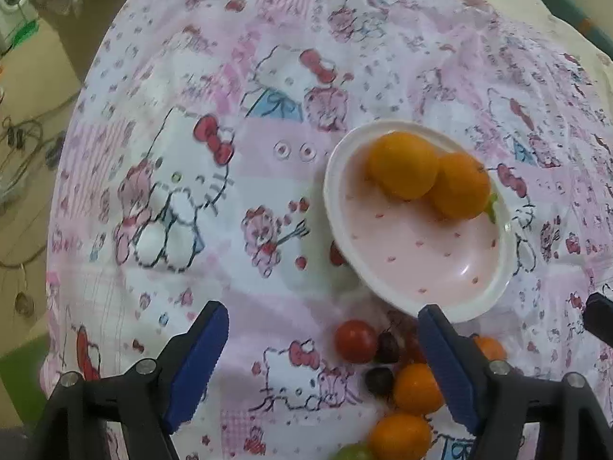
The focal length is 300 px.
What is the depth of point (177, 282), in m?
0.178
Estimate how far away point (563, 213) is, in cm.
29.4
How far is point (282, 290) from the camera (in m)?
0.208
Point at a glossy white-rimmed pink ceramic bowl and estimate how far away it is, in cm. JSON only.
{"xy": [416, 258], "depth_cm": 24.5}
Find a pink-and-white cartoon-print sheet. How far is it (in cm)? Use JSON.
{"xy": [228, 79], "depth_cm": 25.2}
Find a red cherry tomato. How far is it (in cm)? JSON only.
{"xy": [355, 338], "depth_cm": 19.1}
